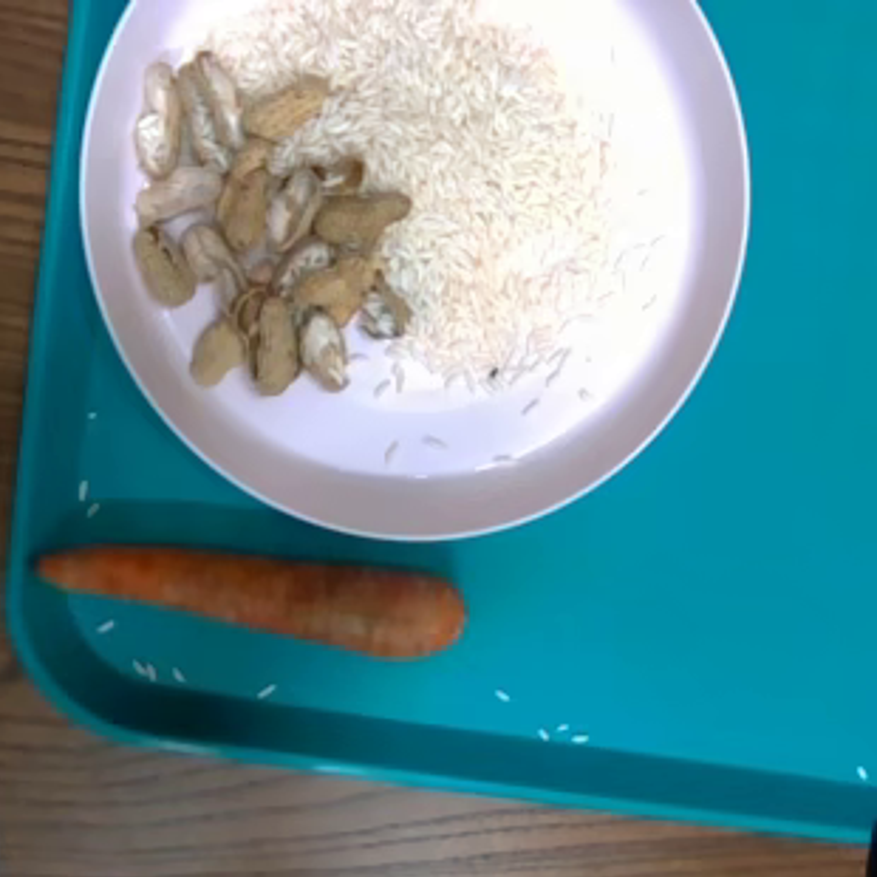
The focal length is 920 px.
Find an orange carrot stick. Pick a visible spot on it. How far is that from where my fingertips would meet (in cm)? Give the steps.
Where the fingertips would meet: pixel (424, 837), depth ≈ 9.5 cm
Orange carrot stick: pixel (388, 612), depth ≈ 27.1 cm
Ahead = object depth - fingertip depth = 27.1 - 9.5 = 17.6 cm
Right of the fingertips ≈ -1.2 cm
Down from the fingertips ≈ -0.4 cm
Distance = √(ahead² + right² + down²) = √(17.6² + (-1.2)² + (-0.4)²) = 17.6 cm
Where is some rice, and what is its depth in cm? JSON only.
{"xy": [476, 128], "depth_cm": 25.8}
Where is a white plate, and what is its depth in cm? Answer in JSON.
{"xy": [490, 465], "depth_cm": 28.9}
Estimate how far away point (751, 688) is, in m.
0.321
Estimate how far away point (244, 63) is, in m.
0.248
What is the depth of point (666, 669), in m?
0.316
